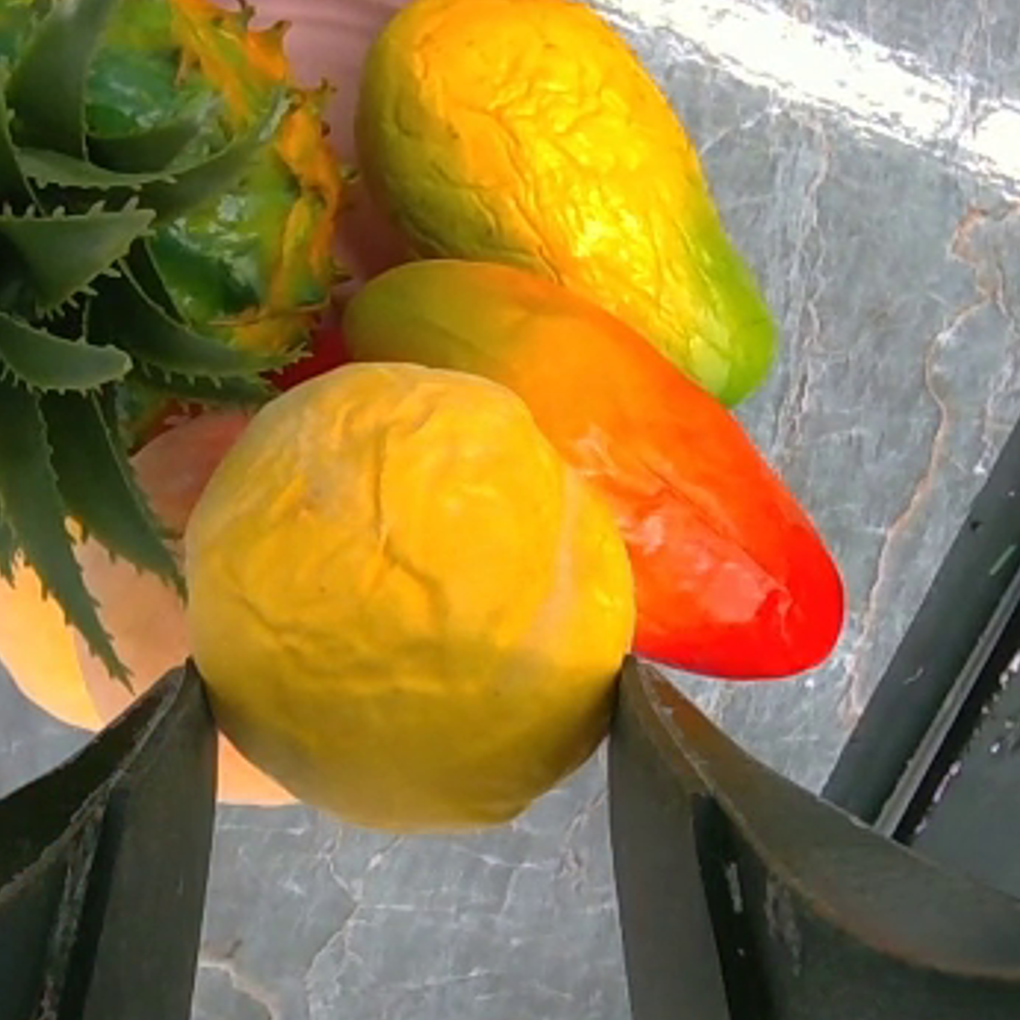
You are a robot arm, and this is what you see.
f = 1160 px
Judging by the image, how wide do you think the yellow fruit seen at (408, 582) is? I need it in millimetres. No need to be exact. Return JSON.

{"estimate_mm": 52}

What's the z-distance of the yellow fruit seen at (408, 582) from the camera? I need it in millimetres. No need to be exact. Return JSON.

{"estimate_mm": 127}

